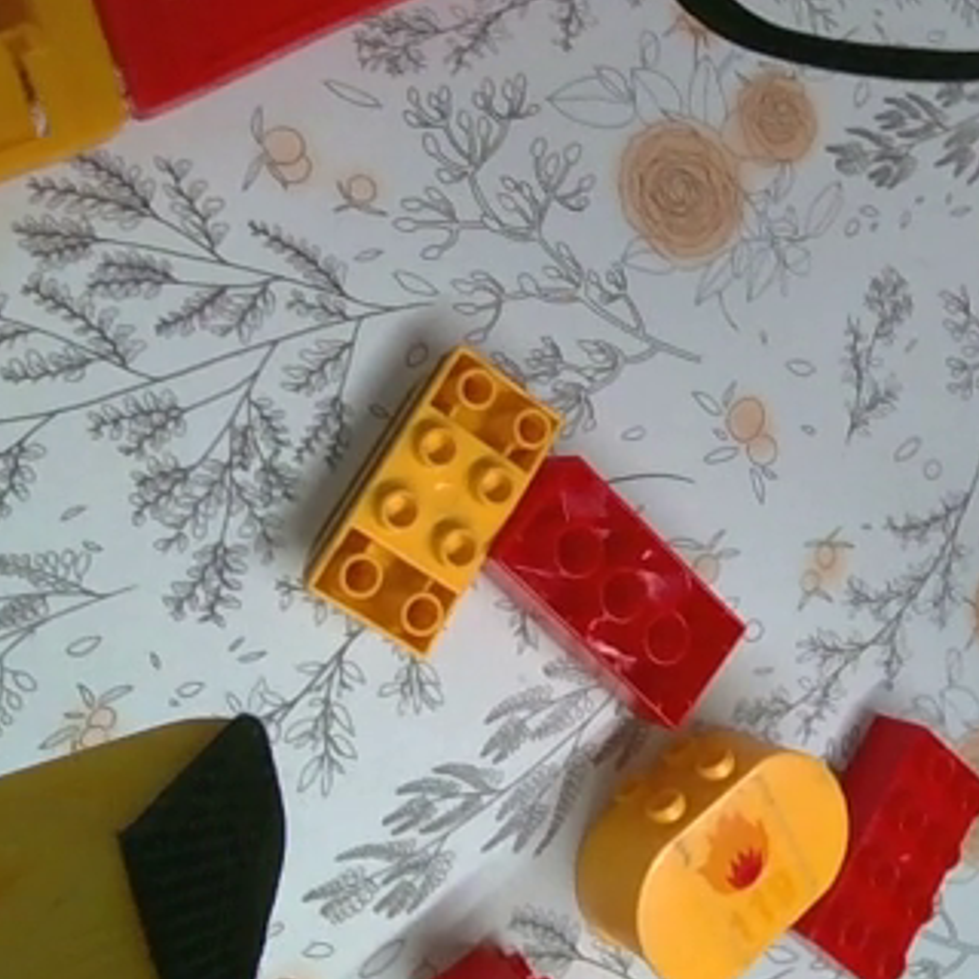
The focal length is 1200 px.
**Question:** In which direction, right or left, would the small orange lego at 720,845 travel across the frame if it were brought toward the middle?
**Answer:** left

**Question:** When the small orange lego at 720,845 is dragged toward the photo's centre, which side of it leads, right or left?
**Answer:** left

